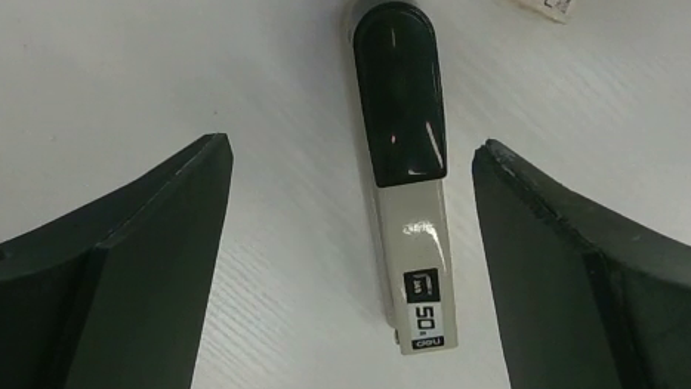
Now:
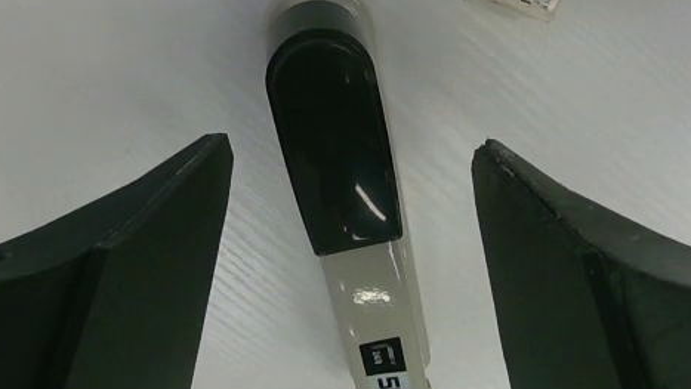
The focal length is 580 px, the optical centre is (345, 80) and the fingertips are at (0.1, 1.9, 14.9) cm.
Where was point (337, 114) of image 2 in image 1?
[407, 68]
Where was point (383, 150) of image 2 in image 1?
[439, 102]
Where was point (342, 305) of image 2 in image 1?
[393, 235]
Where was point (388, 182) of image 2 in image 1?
[441, 127]
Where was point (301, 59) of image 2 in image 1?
[382, 24]
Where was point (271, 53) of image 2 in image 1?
[354, 24]
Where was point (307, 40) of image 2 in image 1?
[387, 9]
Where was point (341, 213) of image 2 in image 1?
[401, 151]
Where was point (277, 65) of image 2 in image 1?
[364, 27]
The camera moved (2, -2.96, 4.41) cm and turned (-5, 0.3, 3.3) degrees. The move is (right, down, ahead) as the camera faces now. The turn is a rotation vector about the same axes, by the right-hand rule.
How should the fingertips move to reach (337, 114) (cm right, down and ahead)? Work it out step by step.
Match in image 1: (407, 68)
Lens distortion: small
Corrected for the turn = (407, 68) rotated by (5, -0.3, -3.3) degrees = (402, 14)
Disparity in y = 14 − 114 = -100 px
Pixels from centre = 14 − 80 = -66 px
Depth = (focal length × move down − pixels from centre × move ahead) / disparity = (580 × (-2.96) − (-66) × 4.41) / (-100) = (-1716.8 − (-291.06)) / (-100) = -1425.74 / (-100) = 14.3 cm
Right of the camera = (x − centre x) × depth / focal length = (337 − 345) × 14.3 / 580 = -0.2 cm
Down from the camera = (y − centre y) × depth / focal length = (114 − 80) × 14.3 / 580 = 0.8 cm
From the fingertips = (right, down, depth) − fingertips = (-0.2, 0.8, 14.3) − (0.1, 1.9, 14.9) = (-0.3, -1.1, -0.6) cm
If I closed now, would that point be between the fingertips? maybe
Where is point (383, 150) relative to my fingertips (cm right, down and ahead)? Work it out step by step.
Match in image 1: (439, 102)
Lens distortion: small
Corrected for the turn = (439, 102) rotated by (5, -0.3, -3.3) degrees = (436, 46)
Disparity in y = 46 − 150 = -104 px
Pixels from centre = 46 − 80 = -34 px
Depth = (focal length × move down − pixels from centre × move ahead) / disparity = (580 × (-2.96) − (-34) × 4.41) / (-104) = (-1716.8 − (-149.94)) / (-104) = -1566.86 / (-104) = 15.1 cm
Right of the camera = (x − centre x) × depth / focal length = (383 − 345) × 15.1 / 580 = 1.0 cm
Down from the camera = (y − centre y) × depth / focal length = (150 − 80) × 15.1 / 580 = 1.8 cm
From the fingertips = (right, down, depth) − fingertips = (1.0, 1.8, 15.1) − (0.1, 1.9, 14.9) = (0.9, -0.1, 0.2) cm
If I closed now, would that point be between the fingertips? yes
